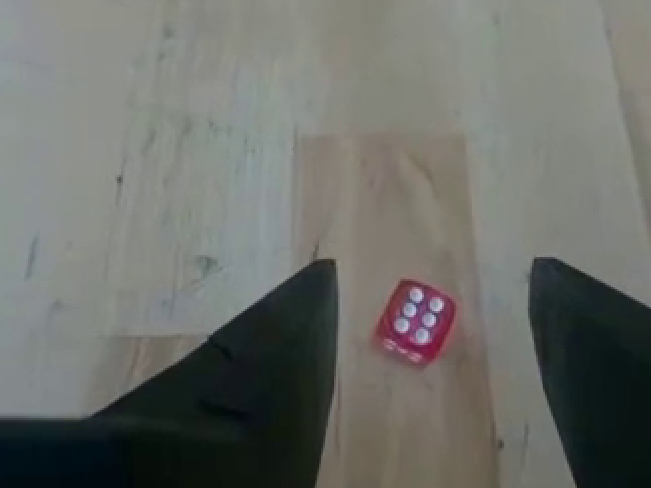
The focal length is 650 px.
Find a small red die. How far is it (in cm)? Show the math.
Location: (417, 321)
Endpoints: (400, 354), (433, 289)
Size in the image = √((433 - 400)² + (354 - 289)²) = 73 px
Actual size ≈ 1.5 cm
Distance from the camera = focal length × actual size / size in the image = 650 × 1.5 / 73 = 13.4 cm
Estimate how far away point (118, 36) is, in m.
0.17
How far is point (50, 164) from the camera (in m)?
0.15
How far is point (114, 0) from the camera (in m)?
0.17
